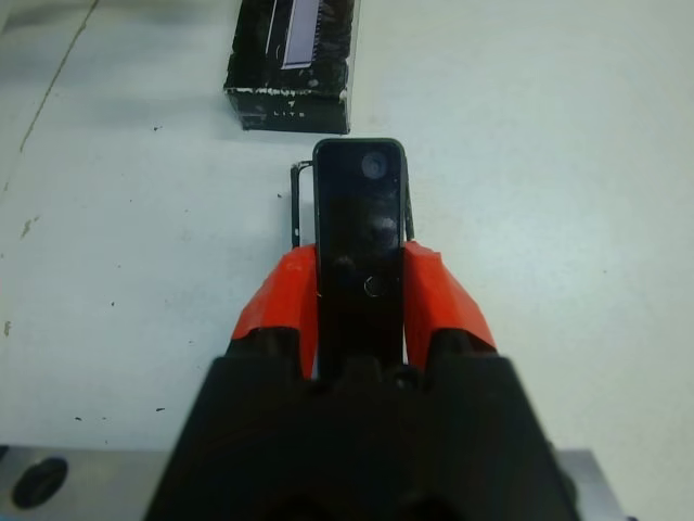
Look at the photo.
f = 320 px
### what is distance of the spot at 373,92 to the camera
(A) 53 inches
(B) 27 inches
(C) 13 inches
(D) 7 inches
(D)

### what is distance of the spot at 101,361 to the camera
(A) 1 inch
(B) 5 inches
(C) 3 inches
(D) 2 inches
(B)

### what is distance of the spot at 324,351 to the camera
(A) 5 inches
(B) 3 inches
(A)

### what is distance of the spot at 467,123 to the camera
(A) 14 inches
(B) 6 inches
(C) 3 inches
(B)

